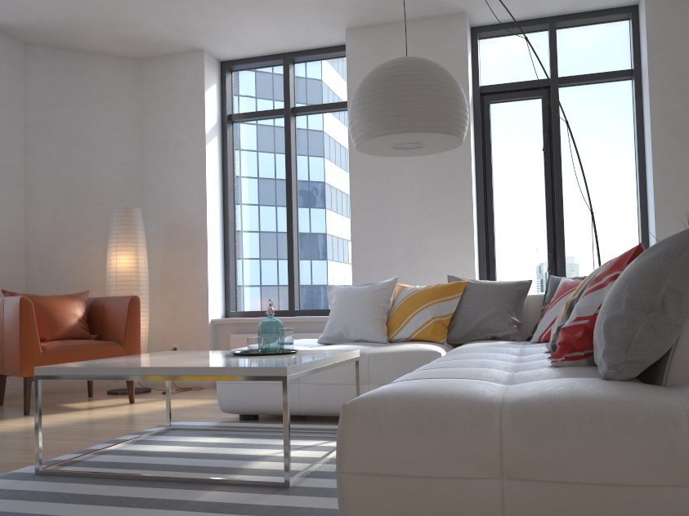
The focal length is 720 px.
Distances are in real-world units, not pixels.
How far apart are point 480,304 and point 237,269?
288 cm

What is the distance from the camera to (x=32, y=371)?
4.71m

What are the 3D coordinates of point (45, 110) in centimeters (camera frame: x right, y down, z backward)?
(-257, -127, -618)

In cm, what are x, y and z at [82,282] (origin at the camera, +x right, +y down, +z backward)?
(-228, 21, -622)

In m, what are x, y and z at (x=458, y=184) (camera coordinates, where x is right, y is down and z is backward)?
(0.90, -0.58, -5.80)

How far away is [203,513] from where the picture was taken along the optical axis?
2.25 meters

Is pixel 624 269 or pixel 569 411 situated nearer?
pixel 569 411

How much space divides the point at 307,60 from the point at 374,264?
2092 millimetres

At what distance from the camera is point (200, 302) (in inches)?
249

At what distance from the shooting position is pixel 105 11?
560 cm

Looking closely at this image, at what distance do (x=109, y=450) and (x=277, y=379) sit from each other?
3.97ft

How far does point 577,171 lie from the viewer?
6.02 metres

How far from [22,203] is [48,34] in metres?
1.42

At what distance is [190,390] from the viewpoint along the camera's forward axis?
19.8 feet

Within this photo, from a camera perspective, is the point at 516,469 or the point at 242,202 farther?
the point at 242,202

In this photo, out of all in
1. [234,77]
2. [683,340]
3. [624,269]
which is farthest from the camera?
[234,77]

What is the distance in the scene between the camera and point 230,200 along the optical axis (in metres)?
6.72

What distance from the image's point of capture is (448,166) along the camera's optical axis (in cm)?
583

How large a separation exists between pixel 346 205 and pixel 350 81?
3.57ft

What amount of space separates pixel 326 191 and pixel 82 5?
8.19ft

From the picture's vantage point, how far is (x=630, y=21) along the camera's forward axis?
5935mm

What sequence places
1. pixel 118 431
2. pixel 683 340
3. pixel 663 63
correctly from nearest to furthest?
pixel 683 340, pixel 118 431, pixel 663 63

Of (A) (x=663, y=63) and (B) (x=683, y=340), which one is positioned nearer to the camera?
(B) (x=683, y=340)
